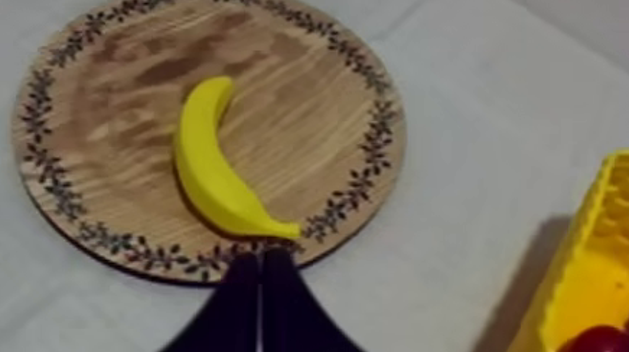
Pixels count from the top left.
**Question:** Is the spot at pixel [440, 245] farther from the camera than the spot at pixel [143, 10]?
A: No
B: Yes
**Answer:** A

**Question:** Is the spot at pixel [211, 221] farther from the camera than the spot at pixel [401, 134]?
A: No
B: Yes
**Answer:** A

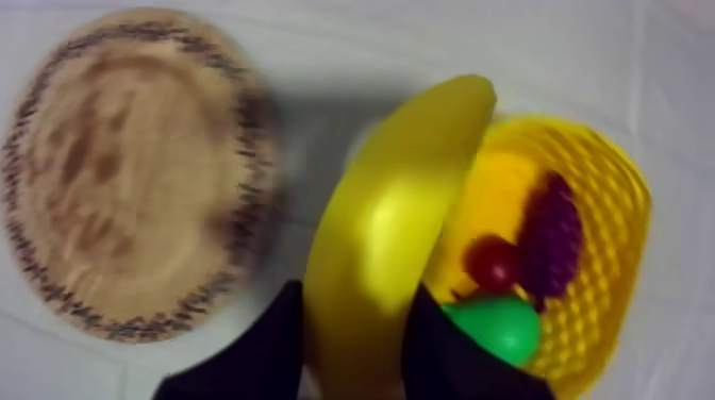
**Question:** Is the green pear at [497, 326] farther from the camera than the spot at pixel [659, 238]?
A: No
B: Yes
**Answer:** A

